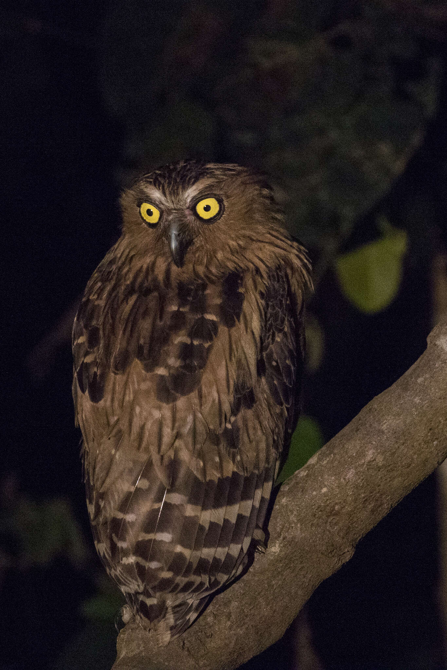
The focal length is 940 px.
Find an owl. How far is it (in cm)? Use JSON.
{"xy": [186, 385], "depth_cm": 79.7}
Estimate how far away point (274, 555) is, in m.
0.86
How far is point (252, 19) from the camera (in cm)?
92.0
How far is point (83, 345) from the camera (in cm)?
84.8
